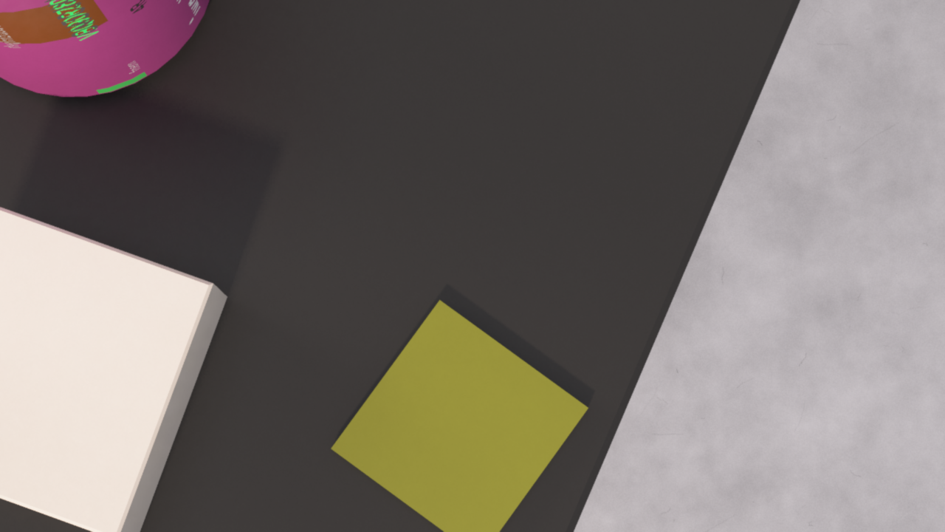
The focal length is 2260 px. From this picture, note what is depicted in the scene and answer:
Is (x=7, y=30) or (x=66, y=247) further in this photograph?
(x=66, y=247)

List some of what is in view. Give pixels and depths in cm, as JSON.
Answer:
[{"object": "tile", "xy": [459, 426], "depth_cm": 57.4}]

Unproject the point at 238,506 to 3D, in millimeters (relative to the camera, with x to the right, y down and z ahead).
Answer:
(-60, 61, 575)

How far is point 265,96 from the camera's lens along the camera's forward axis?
1.926ft

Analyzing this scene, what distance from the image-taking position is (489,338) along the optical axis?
0.576 metres

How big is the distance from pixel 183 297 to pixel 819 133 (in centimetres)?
100.9

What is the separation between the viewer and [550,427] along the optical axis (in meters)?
0.574

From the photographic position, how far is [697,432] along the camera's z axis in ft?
4.861

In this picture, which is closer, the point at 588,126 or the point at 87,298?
the point at 87,298

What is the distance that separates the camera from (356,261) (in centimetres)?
58.2

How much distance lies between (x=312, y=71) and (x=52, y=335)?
10.0 centimetres

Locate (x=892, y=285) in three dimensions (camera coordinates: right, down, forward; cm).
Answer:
(27.8, 1.3, 149.3)

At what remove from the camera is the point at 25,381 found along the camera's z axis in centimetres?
54.4

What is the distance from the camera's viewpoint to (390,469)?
57.2 centimetres

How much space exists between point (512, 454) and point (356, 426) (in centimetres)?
4.0

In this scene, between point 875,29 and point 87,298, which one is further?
point 875,29

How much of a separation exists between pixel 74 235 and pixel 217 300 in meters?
0.040

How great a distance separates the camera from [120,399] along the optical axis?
54.3cm
